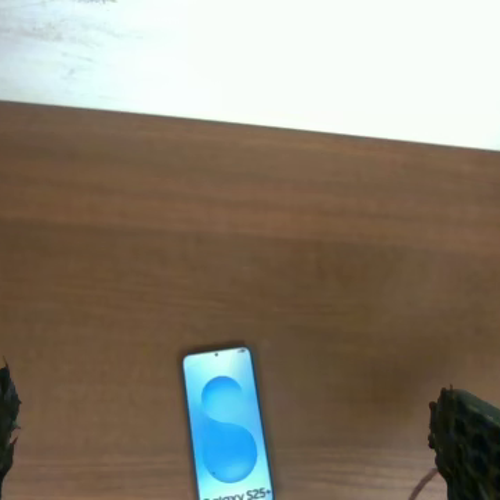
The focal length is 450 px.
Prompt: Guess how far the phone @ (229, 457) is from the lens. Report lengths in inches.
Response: 17.7

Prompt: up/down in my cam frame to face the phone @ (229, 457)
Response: down

